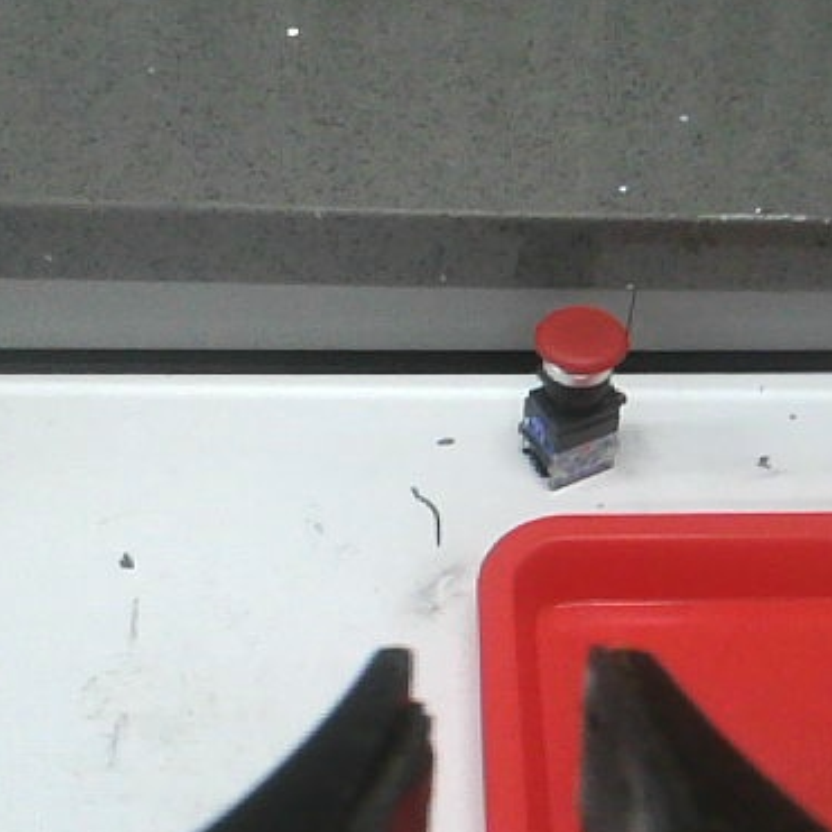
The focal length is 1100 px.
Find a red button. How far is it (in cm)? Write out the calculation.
Location: (579, 339)
Edge pixels: (537, 340), (629, 340)
Apparent size = 629 - 537 = 92 px
True size ≈ 3.7 cm
Distance from the camera = focal length × true size / apparent size = 1100 × 3.7 / 92 = 44.2 cm
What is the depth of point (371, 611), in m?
0.437
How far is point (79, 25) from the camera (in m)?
0.552
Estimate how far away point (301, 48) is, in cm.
54.7
